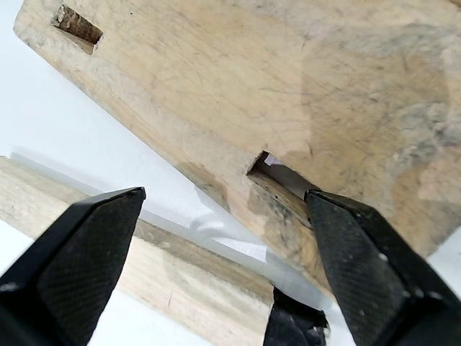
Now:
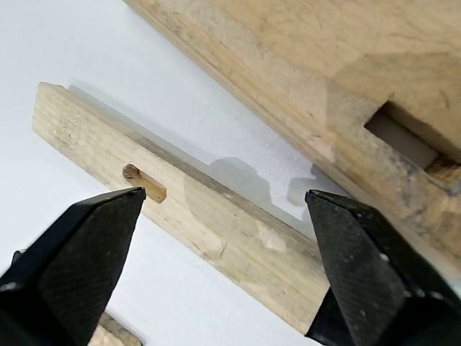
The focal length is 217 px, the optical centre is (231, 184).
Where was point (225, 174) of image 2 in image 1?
[166, 218]
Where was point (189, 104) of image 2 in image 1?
[122, 156]
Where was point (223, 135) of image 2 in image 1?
[158, 181]
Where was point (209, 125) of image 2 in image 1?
[144, 173]
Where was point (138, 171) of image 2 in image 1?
hidden
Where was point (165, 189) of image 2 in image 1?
hidden
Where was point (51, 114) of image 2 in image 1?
out of view
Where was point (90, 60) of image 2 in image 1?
[25, 127]
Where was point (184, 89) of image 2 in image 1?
[115, 143]
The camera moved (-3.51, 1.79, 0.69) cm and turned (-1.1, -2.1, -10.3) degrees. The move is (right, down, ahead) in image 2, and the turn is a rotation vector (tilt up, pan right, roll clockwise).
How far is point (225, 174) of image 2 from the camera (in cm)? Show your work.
Match in image 1: (166, 218)
Lens distortion: small
Corrected for the turn = (166, 218) rotated by (1.1, 2.1, 10.3) degrees = (170, 202)
Shift in x = 170 - 225 = -55 px
Pixels from centre = 170 - 231 = -61 px
Depth = (focal length * move right - pixels from centre * move ahead) / shift = (217 * (-3.51) - (-61) * 0.69) / (-55) = (-761.67 - (-42.09)) / (-55) = -719.58 / (-55) = 13.1 cm
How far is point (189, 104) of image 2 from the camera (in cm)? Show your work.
Match in image 1: (122, 156)
Lens distortion: small
Corrected for the turn = (122, 156) rotated by (1.1, 2.1, 10.3) degrees = (138, 134)
Shift in x = 138 - 189 = -51 px
Pixels from centre = 138 - 231 = -93 px
Depth = (focal length * move right - pixels from centre * move ahead) / shift = (217 * (-3.51) - (-93) * 0.69) / (-51) = (-761.67 - (-64.17)) / (-51) = -697.5 / (-51) = 13.7 cm
